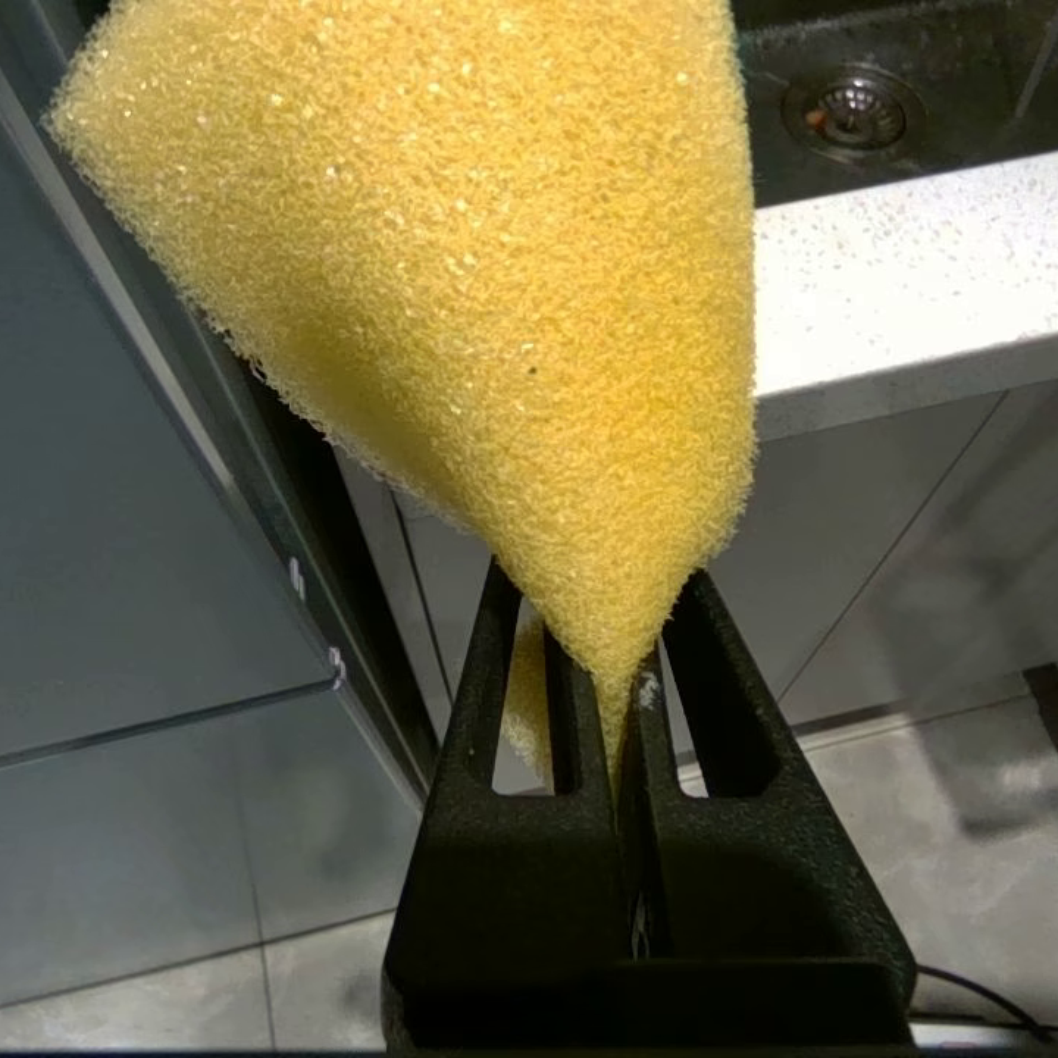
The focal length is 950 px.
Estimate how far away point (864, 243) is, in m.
0.428
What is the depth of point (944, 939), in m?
1.064
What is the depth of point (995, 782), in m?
1.138
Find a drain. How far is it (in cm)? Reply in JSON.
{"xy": [853, 112], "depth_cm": 79.2}
